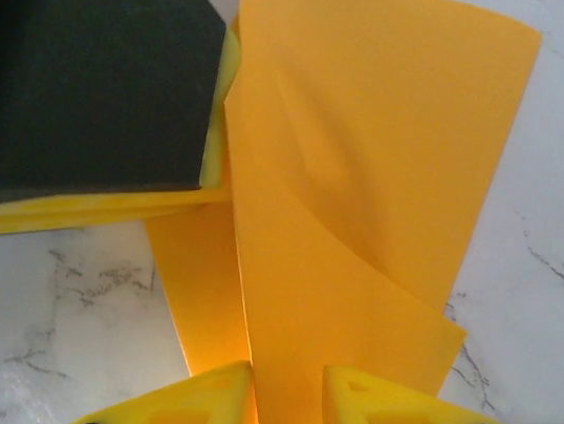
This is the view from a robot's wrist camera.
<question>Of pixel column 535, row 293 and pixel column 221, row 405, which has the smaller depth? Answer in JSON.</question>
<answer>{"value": "pixel column 221, row 405"}</answer>
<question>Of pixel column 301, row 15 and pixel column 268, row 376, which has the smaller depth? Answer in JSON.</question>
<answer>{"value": "pixel column 268, row 376"}</answer>
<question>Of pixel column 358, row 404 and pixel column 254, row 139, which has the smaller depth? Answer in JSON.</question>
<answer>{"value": "pixel column 358, row 404"}</answer>
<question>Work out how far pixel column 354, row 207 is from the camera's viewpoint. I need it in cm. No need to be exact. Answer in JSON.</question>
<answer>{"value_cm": 12}</answer>
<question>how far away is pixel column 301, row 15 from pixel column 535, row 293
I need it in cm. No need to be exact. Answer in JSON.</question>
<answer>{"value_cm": 11}</answer>
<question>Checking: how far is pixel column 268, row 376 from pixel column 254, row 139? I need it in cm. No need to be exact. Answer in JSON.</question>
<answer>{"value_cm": 7}</answer>
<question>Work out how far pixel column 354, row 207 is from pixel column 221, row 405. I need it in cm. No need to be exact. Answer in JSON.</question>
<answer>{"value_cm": 7}</answer>
